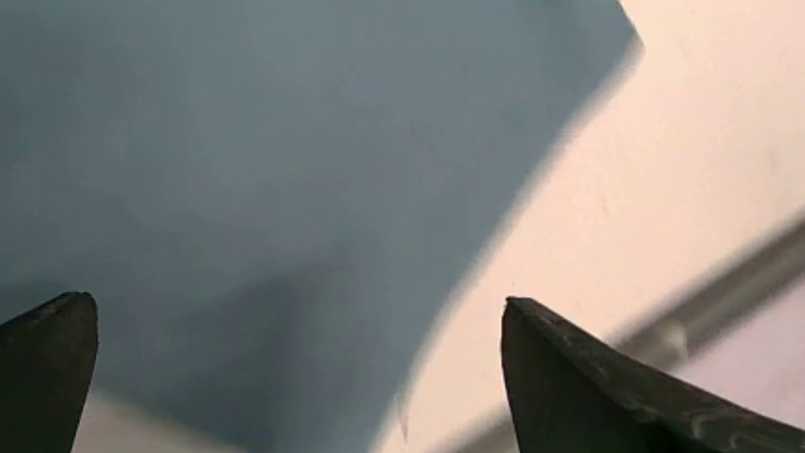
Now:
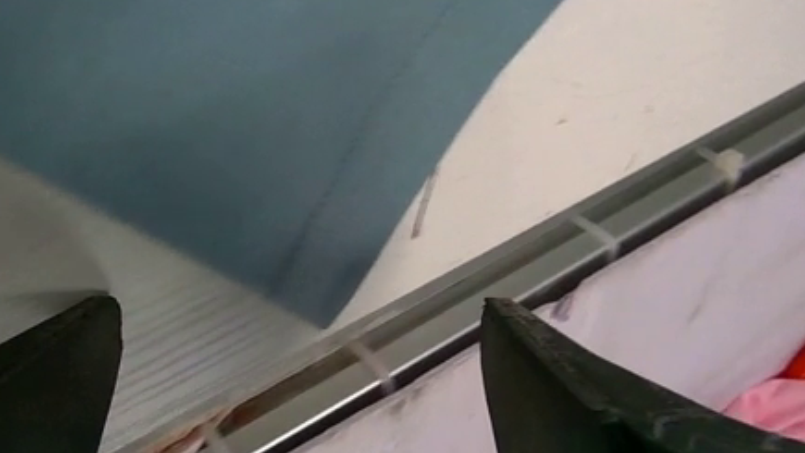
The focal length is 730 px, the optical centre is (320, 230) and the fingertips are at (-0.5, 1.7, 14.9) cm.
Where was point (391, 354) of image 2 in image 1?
out of view
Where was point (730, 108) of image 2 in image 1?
[656, 290]
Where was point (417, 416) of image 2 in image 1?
out of view
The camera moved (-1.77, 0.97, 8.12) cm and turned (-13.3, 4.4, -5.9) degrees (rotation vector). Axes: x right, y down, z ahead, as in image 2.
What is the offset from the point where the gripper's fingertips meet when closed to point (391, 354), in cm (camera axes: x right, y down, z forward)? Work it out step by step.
Same point in image 1: out of view, so can't triangulate
Depth by eye ~ 21.8 cm
Right of the camera = (x - centre x) * depth / focal length = (391 - 320) * 21.8 / 730 = 2.1 cm
Down from the camera = (y - centre y) * depth / focal length = (354 - 230) * 21.8 / 730 = 3.7 cm
From the fingertips = (right, down, depth) - fingertips = (2.1, 3.7, 21.8) - (-0.5, 1.7, 14.9) = (2.6, 2.0, 6.9) cm
Between the fingers? no
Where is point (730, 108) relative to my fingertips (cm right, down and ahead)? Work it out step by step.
Same point in image 1: (656, 290)
Lens distortion: small
Without the rotation = (656, 290) rotated by (13.3, -4.4, 5.9) degrees = (592, 151)
Disparity in x = 592 - 730 = -138 px
Pixels from centre = 592 - 320 = 272 px
Depth = (focal length * move right - pixels from centre * move ahead) / disparity = (730 * (-1.77) - 272 * 8.12) / (-138) = (-1292.1 - 2208.64) / (-138) = -3500.74 / (-138) = 25.4 cm
Right of the camera = (x - centre x) * depth / focal length = (730 - 320) * 25.4 / 730 = 14.3 cm
Down from the camera = (y - centre y) * depth / focal length = (108 - 230) * 25.4 / 730 = -4.2 cm
From the fingertips = (right, down, depth) - fingertips = (14.3, -4.2, 25.4) - (-0.5, 1.7, 14.9) = (14.8, -5.9, 10.5) cm
Between the fingers? no
